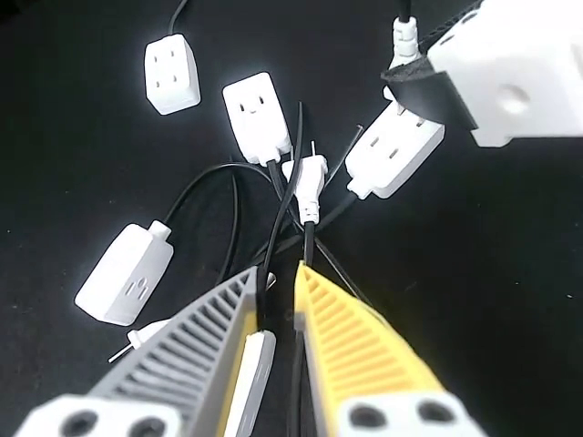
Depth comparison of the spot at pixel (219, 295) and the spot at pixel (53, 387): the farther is the spot at pixel (53, 387).
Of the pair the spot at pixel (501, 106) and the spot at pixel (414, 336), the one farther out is the spot at pixel (414, 336).
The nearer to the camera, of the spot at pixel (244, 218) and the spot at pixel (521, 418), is the spot at pixel (521, 418).
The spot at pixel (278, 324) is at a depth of 20.9cm.
